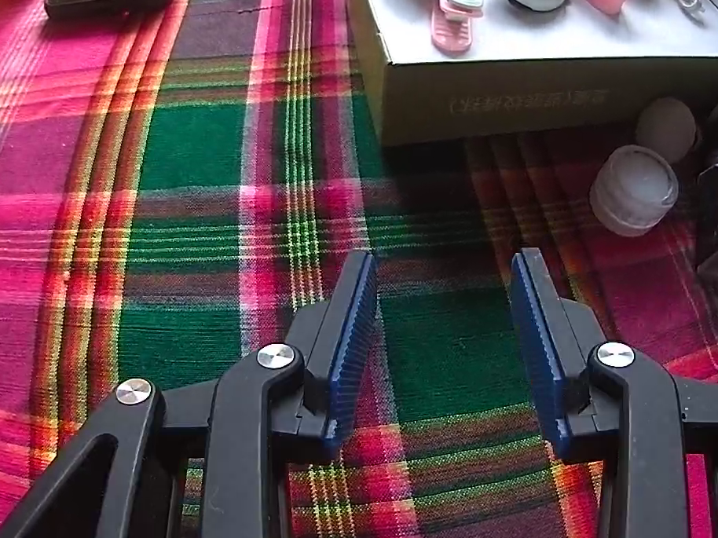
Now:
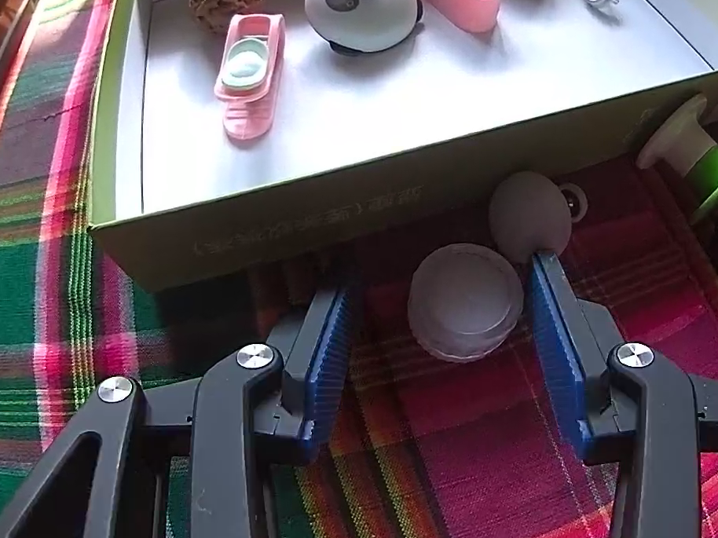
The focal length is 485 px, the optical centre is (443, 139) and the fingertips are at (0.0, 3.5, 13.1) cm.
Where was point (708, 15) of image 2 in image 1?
out of view
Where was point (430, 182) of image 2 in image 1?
[614, 88]
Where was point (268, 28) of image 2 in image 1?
out of view
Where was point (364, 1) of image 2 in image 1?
out of view
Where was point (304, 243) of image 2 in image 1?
[511, 123]
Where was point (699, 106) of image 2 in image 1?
out of view
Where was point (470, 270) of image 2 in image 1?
[643, 162]
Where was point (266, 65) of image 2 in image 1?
out of view
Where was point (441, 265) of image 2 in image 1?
[625, 156]
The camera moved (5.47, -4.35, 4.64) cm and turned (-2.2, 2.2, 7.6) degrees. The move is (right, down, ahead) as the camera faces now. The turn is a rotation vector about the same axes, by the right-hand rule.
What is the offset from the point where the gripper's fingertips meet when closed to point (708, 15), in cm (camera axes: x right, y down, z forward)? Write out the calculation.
Same point in image 1: out of view, so can't triangulate
Estimated depth: about 19.7 cm
Right of the camera: about 12.4 cm
Down from the camera: about -5.8 cm
From the fingertips = (right, down, depth) - fingertips = (12.4, -5.8, 19.7) - (0.0, 3.5, 13.1) = (12.4, -9.3, 6.6) cm
If I closed now, would that point be between the fingertips? no
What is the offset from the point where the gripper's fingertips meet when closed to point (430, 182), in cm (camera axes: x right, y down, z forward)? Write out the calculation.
Same point in image 1: (614, 88)
Lens distortion: small
With the camera's turn undone = (614, 88) rotated by (2.2, -2.2, -7.6) degrees = (585, 49)
Disparity in x = 585 - 430 = 155 px
Pixels from centre = 585 - 443 = 142 px
Depth = (focal length * move right - pixels from centre * move ahead) / disparity = (485 * 5.47 - 142 * 4.64) / 155 = (2652.95 - 658.88) / 155 = 1994.07 / 155 = 12.9 cm
Right of the camera = (x - centre x) * depth / focal length = (430 - 443) * 12.9 / 485 = -0.3 cm
Down from the camera = (y - centre y) * depth / focal length = (182 - 139) * 12.9 / 485 = 1.1 cm
From the fingertips = (right, down, depth) - fingertips = (-0.3, 1.1, 12.9) - (0.0, 3.5, 13.1) = (-0.3, -2.4, -0.2) cm
If I closed now, would that point be between the fingertips? no
